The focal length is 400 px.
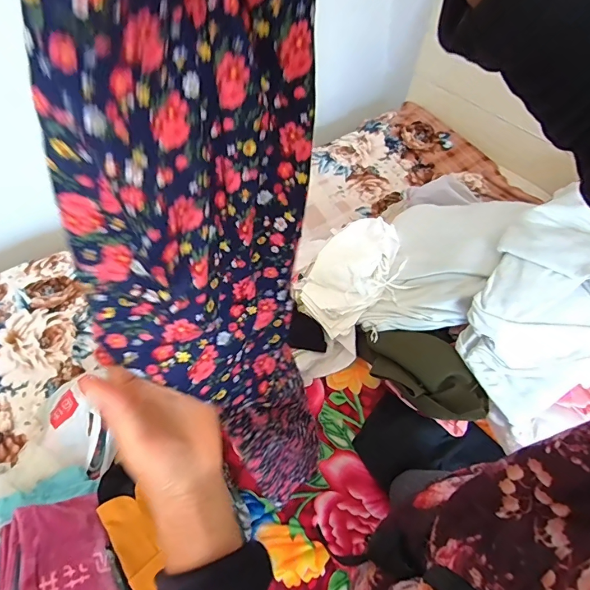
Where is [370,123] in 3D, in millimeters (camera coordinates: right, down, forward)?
(350, -789, 1849)

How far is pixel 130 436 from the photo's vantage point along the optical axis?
0.252 m

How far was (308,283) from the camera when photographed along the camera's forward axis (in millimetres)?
1097

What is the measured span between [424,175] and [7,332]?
154.5cm

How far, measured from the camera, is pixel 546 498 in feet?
0.878

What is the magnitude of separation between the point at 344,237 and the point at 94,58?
1018 mm

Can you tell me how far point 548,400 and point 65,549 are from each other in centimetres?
99.8

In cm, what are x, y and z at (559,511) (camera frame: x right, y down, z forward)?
(17.5, 14.3, 26.5)

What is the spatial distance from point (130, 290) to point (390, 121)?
1877mm

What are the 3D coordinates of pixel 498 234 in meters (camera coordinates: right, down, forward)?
(0.476, -0.142, 0.937)

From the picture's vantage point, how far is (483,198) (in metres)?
1.433

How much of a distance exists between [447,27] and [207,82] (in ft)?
0.500

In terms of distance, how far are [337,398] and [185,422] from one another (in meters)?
0.766

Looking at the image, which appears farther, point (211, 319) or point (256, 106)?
point (211, 319)

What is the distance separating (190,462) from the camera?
285 mm

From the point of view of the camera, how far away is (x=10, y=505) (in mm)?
792

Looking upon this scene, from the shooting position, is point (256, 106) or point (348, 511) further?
point (348, 511)

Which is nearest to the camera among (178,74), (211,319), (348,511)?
(178,74)

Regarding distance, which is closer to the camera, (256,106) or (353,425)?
(256,106)

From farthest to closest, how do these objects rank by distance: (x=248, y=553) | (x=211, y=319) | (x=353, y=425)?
(x=353, y=425)
(x=248, y=553)
(x=211, y=319)

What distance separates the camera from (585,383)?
87.4 cm

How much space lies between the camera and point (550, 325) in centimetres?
82.8

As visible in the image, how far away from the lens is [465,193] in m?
1.230
